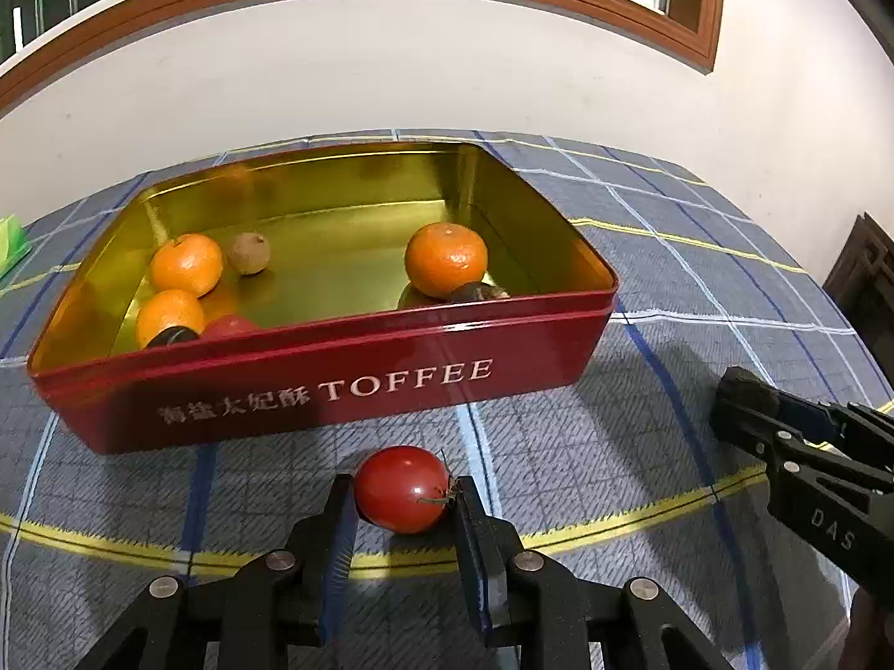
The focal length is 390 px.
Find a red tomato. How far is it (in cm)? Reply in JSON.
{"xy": [401, 483], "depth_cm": 10.9}
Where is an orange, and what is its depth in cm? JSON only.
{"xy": [444, 257], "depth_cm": 17.4}
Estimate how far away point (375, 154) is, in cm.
22.8
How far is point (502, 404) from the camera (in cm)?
15.6
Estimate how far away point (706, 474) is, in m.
0.132
